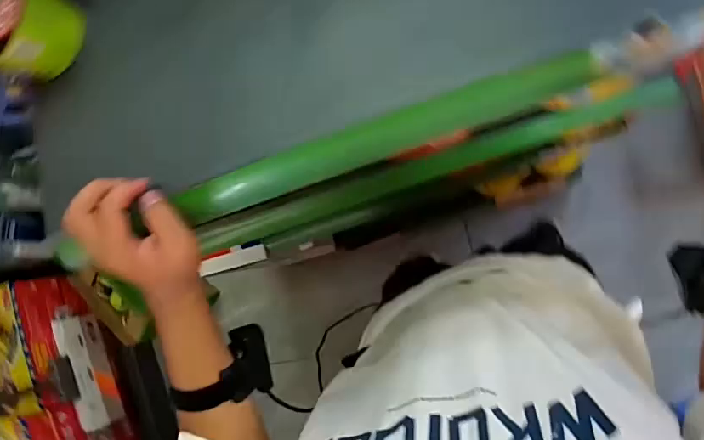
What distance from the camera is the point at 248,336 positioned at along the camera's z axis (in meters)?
0.516

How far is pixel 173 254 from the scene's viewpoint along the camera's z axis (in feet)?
1.339

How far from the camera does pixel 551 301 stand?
45.9 centimetres

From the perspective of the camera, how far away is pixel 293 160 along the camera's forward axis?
1.371ft

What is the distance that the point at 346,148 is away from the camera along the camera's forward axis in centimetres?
41.5

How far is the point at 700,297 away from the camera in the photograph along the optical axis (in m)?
0.354

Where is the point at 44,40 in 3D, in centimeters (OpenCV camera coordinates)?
(-28.5, -16.2, 40.2)

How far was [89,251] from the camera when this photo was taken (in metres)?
0.391

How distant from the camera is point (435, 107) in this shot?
403mm

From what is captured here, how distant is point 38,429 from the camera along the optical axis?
122.1 cm

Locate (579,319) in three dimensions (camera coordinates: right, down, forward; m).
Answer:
(0.199, 0.089, 0.425)
